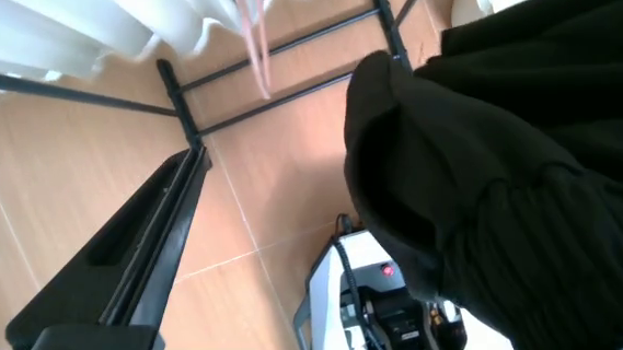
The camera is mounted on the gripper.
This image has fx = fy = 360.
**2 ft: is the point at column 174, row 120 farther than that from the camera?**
Yes

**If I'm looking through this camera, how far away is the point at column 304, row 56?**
3.9 ft

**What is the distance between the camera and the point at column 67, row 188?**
4.2 ft

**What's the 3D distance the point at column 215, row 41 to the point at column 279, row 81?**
0.9 ft

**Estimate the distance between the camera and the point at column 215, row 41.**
4.0 ft

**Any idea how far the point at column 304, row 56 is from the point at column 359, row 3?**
0.8 ft

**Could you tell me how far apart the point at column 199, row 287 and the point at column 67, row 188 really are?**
2.0 ft

